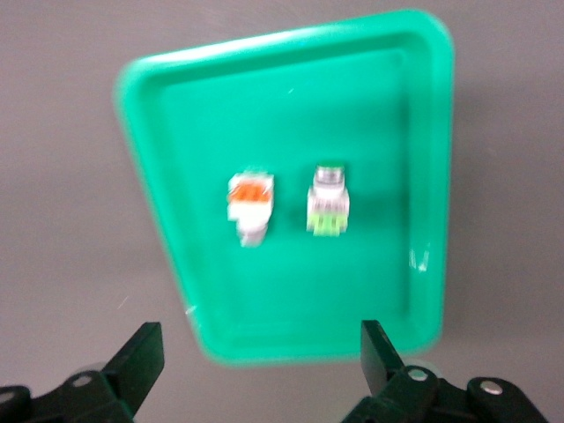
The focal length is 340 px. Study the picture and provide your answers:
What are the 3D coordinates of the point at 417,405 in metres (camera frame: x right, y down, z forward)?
(0.035, 0.051, 0.090)

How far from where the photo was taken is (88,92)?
30.7 cm

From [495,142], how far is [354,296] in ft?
0.677

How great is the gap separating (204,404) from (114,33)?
18.18 inches

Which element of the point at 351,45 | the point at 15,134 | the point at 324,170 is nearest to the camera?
the point at 351,45

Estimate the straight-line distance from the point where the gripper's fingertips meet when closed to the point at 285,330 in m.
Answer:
0.251

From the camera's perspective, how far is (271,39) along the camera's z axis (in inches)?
10.27

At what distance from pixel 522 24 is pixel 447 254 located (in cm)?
20.9

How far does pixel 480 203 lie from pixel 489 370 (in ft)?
0.751

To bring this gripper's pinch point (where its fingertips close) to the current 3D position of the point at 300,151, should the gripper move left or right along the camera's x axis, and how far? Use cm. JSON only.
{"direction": "right", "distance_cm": 2.5}

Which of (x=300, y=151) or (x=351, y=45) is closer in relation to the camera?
(x=351, y=45)

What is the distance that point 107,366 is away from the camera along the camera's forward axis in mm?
117

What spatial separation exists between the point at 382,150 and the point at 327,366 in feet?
0.915

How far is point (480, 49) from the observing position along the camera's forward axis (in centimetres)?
27.2

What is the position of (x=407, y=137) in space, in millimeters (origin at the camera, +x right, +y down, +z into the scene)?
(110, -69, 304)

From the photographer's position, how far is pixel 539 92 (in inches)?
11.10

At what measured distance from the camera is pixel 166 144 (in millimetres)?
317

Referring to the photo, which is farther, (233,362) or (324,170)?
(233,362)

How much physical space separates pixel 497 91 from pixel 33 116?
417 mm

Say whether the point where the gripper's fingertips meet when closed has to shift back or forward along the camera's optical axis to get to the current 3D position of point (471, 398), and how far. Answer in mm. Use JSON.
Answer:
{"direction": "back", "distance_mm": 68}

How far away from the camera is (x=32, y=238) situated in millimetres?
378

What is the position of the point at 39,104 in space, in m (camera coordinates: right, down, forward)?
(-0.228, -0.103, 0.315)

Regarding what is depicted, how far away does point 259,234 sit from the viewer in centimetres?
32.8

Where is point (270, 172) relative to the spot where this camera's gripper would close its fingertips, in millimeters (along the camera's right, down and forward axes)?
(-4, -103, 164)

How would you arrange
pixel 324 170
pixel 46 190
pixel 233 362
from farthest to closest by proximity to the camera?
1. pixel 233 362
2. pixel 46 190
3. pixel 324 170

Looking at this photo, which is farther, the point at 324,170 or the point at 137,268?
the point at 137,268

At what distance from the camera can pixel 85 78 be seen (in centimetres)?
30.2
